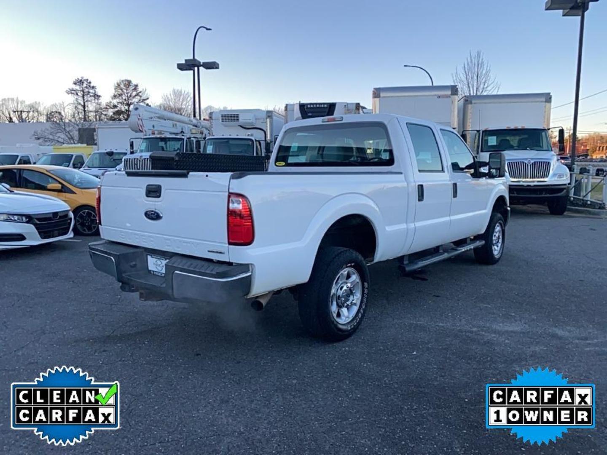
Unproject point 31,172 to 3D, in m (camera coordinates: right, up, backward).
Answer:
(-5.88, 1.19, -10.12)

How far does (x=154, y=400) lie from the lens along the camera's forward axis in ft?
10.7

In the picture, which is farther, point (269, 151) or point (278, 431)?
point (269, 151)

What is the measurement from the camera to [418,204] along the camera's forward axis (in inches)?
199

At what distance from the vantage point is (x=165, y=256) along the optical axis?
3.85 meters

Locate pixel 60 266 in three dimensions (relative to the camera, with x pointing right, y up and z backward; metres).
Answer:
(-3.67, -0.59, -7.05)

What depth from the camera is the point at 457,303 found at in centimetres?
540

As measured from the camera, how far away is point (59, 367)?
3.74 metres

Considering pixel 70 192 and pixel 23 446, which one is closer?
pixel 23 446

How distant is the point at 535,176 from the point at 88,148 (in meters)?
33.1

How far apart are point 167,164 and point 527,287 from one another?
4712 mm

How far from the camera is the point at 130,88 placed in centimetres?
5694

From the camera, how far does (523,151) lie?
13.5 meters

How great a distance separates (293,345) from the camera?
421 centimetres

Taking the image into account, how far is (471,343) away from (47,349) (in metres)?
3.76

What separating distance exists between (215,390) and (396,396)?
51.3 inches

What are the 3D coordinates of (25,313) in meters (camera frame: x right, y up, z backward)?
(-2.98, -0.92, -5.01)

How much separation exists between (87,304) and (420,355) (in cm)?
368

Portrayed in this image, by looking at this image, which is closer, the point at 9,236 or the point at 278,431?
the point at 278,431

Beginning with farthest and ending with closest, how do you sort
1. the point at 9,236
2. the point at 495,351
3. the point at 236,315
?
1. the point at 9,236
2. the point at 236,315
3. the point at 495,351

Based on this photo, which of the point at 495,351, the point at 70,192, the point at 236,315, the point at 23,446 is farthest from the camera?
the point at 70,192

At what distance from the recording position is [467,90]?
28.3m

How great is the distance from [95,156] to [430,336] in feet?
57.8
